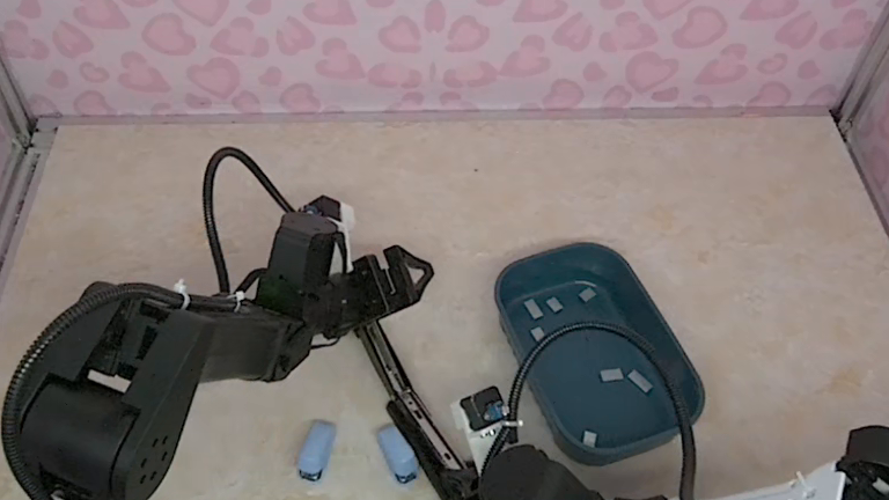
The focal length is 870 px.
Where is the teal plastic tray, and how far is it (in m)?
(595, 389), 0.960 m
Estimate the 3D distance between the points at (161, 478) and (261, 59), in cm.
72.8
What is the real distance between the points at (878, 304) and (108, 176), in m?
0.994
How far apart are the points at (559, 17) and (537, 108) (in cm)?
16.2
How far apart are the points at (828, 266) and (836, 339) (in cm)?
10.4
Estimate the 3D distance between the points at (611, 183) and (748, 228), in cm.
17.9
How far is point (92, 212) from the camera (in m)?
1.141
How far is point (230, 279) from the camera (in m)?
0.835
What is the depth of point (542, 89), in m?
1.232
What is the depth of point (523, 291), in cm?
104.0
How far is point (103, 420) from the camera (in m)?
0.535
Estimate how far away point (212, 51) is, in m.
1.177
